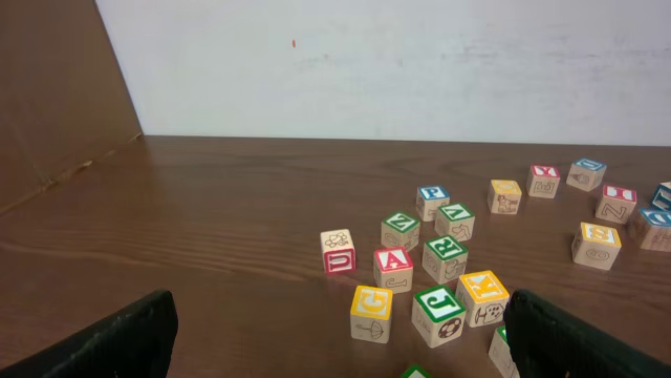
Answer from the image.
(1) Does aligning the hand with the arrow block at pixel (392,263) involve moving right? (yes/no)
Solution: Yes.
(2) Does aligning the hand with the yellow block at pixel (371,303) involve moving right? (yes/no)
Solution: Yes.
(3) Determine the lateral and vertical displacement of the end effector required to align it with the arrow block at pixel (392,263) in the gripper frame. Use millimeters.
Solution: Right by 49 millimeters / down by 120 millimeters.
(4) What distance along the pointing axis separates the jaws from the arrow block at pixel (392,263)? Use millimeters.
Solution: 173 millimeters.
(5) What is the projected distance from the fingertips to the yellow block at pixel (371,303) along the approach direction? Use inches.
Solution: 5.1 inches.
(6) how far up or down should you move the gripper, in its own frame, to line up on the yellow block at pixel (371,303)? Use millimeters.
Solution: Down by 125 millimeters.
